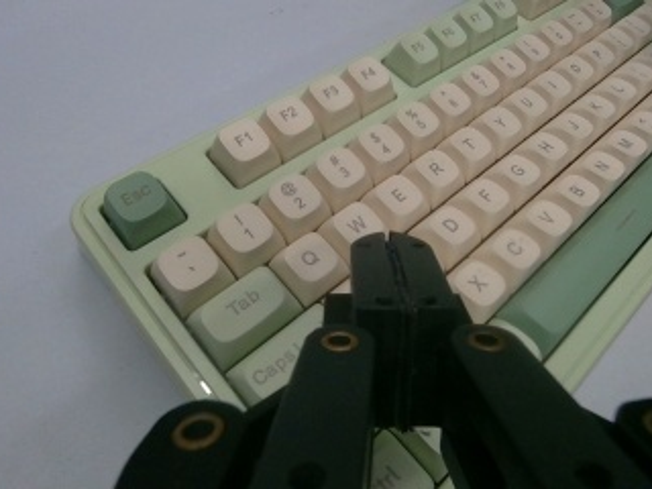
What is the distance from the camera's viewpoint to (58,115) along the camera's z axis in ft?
0.660

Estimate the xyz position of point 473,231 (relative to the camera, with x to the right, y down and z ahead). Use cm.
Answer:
(4.7, -0.4, 13.9)

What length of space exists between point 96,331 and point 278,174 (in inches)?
3.12

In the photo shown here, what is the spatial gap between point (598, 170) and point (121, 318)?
0.176m

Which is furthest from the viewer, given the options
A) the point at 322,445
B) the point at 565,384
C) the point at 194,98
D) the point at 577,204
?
the point at 194,98

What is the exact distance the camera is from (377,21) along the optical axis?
254mm

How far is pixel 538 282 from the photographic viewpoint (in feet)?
0.437

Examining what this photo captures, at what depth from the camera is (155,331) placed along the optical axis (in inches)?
4.78

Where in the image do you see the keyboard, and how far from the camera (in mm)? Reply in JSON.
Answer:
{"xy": [540, 153], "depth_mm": 159}

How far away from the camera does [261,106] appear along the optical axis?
0.158m

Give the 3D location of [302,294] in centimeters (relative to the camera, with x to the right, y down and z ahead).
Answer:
(-0.6, 1.4, 12.6)

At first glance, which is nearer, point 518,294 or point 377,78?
point 518,294

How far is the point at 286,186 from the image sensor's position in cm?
13.9

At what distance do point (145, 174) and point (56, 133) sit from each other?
93mm

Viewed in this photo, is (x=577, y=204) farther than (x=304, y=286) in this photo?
Yes

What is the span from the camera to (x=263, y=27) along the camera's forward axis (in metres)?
0.246

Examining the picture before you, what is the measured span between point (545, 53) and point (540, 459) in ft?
0.633

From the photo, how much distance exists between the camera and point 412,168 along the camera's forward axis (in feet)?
0.497
